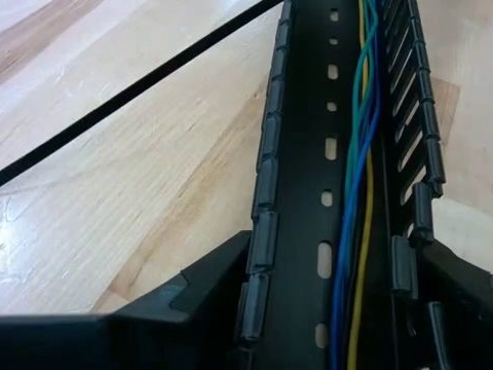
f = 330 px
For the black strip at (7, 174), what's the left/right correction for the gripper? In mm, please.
Best guess: 121 mm to the left.
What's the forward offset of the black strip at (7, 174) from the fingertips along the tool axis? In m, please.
0.024 m.
